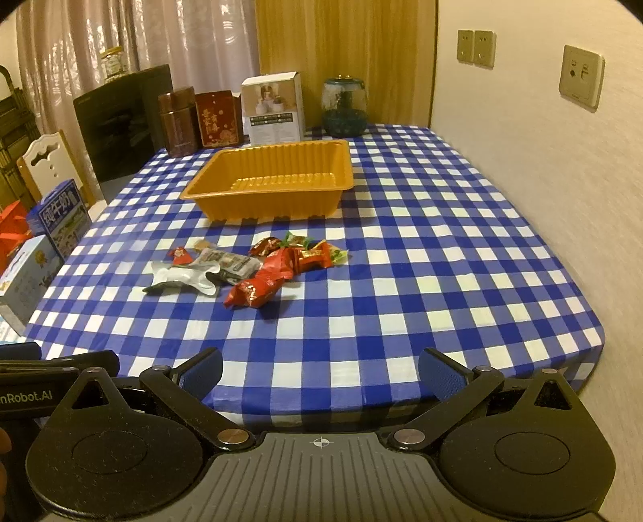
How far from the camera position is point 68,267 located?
0.41 meters

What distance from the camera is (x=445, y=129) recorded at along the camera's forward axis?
740 millimetres

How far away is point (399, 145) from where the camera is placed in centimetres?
70.1

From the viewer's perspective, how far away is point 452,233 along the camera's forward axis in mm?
429

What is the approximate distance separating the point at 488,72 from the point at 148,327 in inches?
30.51

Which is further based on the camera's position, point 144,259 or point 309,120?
point 309,120

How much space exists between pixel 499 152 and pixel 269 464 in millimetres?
669

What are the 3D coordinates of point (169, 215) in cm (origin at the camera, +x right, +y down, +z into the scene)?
(-28.7, -11.8, 50.9)

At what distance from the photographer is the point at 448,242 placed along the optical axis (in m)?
0.41

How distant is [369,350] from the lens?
0.29 metres

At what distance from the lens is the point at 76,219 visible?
0.82 meters

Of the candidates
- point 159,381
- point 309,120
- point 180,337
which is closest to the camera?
point 159,381

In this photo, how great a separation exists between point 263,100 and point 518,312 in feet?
2.28

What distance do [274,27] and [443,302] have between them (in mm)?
806

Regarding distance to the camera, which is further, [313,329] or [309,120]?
[309,120]

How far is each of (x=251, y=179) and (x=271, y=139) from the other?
19.5cm

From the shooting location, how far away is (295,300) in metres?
0.35

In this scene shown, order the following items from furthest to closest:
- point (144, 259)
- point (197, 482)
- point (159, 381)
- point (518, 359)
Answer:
point (144, 259), point (518, 359), point (159, 381), point (197, 482)

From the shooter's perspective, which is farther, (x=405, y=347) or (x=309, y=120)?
(x=309, y=120)

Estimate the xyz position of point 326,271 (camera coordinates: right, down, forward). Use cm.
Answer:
(0.6, -0.8, 38.0)

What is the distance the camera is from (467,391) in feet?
0.24

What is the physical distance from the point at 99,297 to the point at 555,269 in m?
0.69

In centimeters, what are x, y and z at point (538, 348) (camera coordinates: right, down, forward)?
(24.8, 8.1, 27.1)
